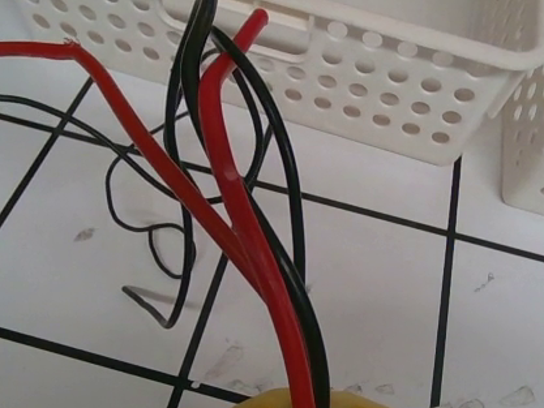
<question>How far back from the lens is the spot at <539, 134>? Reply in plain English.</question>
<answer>Measured from the camera, the spot at <539, 134> is 22.2 cm away.</answer>
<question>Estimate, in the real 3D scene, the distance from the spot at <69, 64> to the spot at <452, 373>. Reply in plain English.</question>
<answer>Taking depth into account, the spot at <69, 64> and the spot at <452, 373> are 24.7 cm apart.</answer>
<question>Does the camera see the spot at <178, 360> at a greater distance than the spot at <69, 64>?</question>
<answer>No</answer>
